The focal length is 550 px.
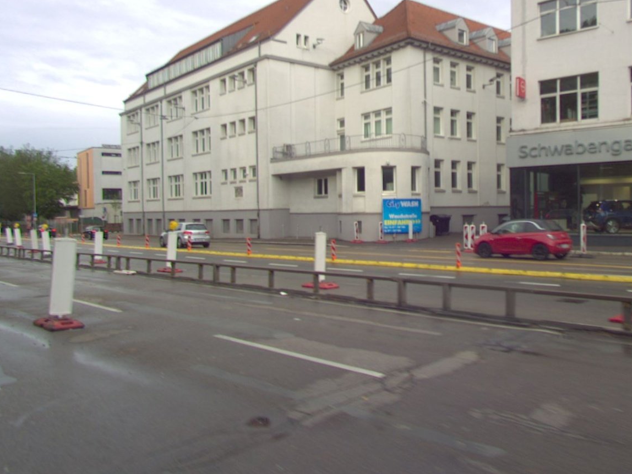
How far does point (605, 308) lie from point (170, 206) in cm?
5178

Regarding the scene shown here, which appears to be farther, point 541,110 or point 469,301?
point 541,110

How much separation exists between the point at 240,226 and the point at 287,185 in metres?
5.97

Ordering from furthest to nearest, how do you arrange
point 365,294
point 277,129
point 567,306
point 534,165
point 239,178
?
point 239,178
point 277,129
point 534,165
point 365,294
point 567,306

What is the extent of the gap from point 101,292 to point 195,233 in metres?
18.5

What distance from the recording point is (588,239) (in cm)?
1805

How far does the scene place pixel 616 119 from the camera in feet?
77.8

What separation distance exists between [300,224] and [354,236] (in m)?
7.46

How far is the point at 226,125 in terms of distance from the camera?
46746 mm

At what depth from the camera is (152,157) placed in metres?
60.6

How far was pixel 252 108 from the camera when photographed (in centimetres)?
4323

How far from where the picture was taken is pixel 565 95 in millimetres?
30955

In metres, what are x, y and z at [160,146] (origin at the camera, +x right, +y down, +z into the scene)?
(-15.81, -9.02, 58.03)

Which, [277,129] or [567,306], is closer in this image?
[567,306]

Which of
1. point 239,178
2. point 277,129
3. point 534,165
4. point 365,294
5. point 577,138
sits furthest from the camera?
point 239,178

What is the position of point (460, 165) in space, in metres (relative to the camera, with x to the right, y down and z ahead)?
(11.00, -5.29, 40.79)

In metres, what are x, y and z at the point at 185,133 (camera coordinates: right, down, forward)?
(-12.22, -9.53, 53.19)

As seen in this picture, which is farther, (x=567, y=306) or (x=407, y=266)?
(x=407, y=266)

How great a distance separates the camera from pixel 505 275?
45.3 ft

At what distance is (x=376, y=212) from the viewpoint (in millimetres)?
34579

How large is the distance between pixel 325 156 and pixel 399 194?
6017 mm

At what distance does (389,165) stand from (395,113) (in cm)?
599

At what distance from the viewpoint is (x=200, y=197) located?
2039 inches
